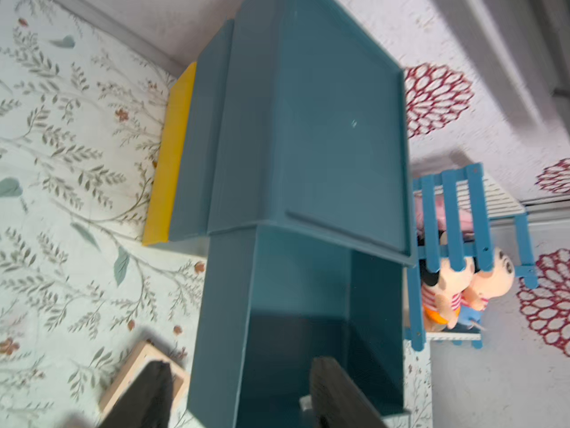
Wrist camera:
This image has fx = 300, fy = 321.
Query: How far must I push the gripper forward so the fingertips line up with the yellow strip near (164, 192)? In cm, please.
Result: Roughly 22.8cm.
Query: L/R offset to the yellow strip from the tips? In cm, please.
Result: Left by 9.0cm.
